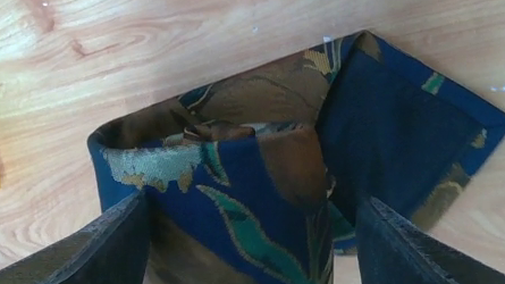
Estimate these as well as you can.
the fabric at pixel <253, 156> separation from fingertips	2.6 centimetres
